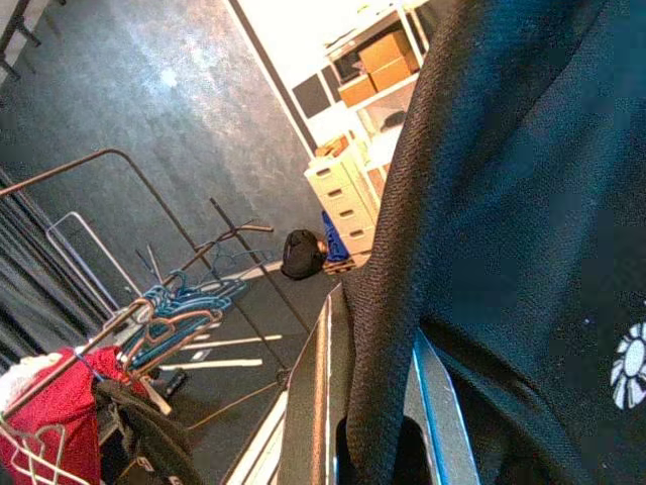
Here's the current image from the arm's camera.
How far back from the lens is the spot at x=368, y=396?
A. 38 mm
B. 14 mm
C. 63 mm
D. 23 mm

C.

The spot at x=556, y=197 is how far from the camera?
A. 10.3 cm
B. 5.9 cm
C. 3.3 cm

A.

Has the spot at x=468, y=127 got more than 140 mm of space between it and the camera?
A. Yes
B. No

B.

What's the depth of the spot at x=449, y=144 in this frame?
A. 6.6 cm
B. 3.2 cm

A.

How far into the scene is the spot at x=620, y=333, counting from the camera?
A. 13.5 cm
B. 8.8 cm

A.

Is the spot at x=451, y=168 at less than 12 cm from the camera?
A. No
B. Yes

B.

